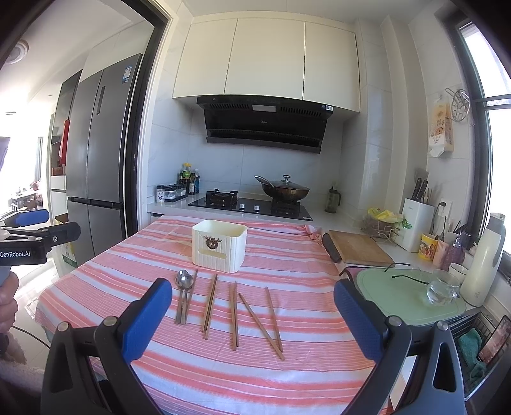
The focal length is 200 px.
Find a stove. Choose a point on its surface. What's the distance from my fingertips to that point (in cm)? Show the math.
Where the fingertips would meet: pixel (253, 274), depth ≈ 12.9 cm
Stove: pixel (217, 199), depth ≈ 128.2 cm
Forward = object depth − fingertip depth = 128.2 − 12.9 = 115.3 cm
Right of the fingertips ≈ -23.0 cm
Down from the fingertips ≈ -17.6 cm
Total distance = √(forward² + right² + down²) = √(115.3² + (-23.0)² + (-17.6)²) = 118.9 cm
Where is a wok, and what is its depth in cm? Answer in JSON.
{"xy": [284, 191], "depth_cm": 115.1}
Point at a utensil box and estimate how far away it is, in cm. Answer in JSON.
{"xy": [219, 242], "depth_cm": 57.6}
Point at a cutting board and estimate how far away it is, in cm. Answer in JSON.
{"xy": [359, 250], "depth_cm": 66.8}
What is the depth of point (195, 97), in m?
1.111
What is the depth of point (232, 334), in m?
0.358
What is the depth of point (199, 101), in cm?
109.1
